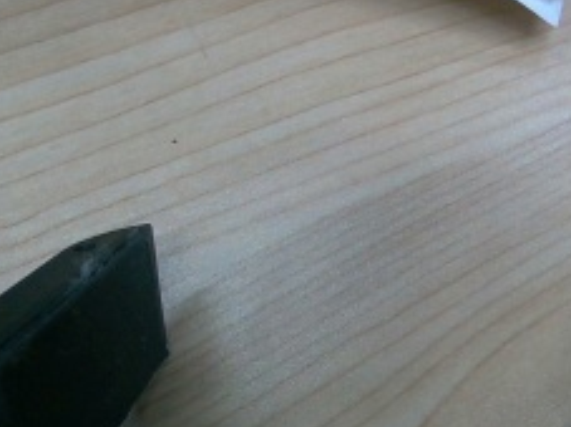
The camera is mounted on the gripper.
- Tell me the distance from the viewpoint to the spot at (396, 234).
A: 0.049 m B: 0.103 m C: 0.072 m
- B
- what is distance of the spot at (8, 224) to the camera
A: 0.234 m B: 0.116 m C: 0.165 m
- B
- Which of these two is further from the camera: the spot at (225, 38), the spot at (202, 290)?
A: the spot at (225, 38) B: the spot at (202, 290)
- A
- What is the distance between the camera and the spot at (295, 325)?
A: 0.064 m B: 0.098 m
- B
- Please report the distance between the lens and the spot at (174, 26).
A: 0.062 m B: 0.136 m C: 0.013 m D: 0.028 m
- B
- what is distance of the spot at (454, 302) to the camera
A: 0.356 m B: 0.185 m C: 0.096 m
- C
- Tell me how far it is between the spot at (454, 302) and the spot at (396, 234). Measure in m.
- 0.017 m
